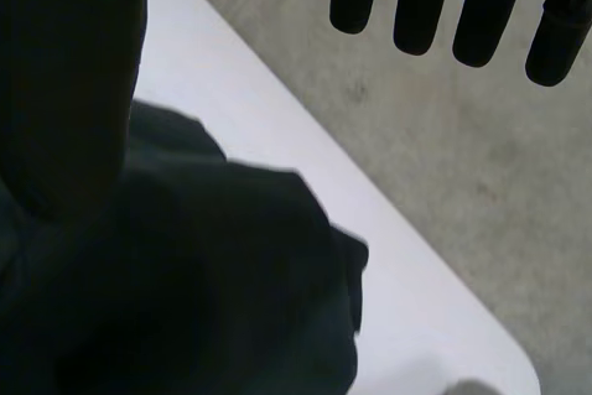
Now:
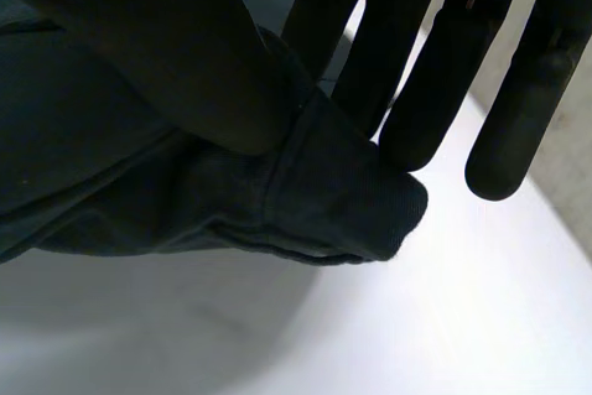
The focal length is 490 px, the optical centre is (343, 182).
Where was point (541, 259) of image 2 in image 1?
[355, 225]
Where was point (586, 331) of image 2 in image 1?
[403, 285]
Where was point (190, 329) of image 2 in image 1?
out of view
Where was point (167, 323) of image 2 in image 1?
out of view
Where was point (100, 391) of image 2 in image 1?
out of view
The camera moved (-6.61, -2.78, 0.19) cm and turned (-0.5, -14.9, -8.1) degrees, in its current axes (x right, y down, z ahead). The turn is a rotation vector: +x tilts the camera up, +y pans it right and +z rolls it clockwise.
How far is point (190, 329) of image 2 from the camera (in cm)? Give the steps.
Same point in image 1: out of view, so can't triangulate
Depth by eye ≈ 24.4 cm
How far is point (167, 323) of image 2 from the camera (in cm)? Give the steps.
Same point in image 1: out of view, so can't triangulate
Depth by eye ≈ 23.8 cm
